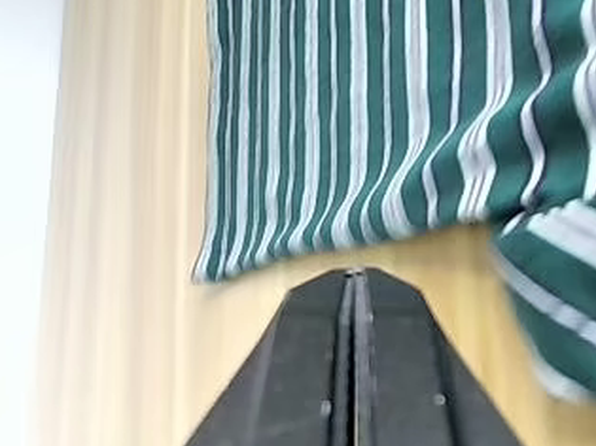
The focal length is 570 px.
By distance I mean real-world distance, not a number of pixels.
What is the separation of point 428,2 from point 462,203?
74 millimetres

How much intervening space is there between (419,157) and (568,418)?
0.277 ft

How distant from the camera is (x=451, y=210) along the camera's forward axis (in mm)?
159

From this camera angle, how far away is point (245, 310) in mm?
279

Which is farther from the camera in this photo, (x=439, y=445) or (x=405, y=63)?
(x=405, y=63)

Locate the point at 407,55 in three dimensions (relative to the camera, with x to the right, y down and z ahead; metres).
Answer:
(0.037, -0.057, 0.192)

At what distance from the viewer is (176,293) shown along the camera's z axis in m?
0.35

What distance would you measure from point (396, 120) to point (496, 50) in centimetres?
4.4

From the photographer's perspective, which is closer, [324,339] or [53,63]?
[324,339]

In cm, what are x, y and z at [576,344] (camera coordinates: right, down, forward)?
(6.2, 2.7, 12.3)

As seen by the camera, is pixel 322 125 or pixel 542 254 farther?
pixel 322 125

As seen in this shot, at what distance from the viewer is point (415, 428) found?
0.198 ft

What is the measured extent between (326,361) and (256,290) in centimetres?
20.5

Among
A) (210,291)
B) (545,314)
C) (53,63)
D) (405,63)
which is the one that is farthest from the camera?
(53,63)

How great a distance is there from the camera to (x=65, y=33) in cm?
77.7

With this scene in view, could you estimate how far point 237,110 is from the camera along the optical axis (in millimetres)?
308

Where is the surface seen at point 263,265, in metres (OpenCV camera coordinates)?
(-0.016, 0.020, 0.269)

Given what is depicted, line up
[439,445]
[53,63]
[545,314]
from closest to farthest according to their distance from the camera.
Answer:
[439,445] → [545,314] → [53,63]

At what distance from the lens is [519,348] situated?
0.15 m

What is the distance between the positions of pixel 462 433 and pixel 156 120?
1.321 feet

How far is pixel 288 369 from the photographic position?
0.07 metres

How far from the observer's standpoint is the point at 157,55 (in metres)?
0.45

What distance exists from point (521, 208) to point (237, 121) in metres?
0.20
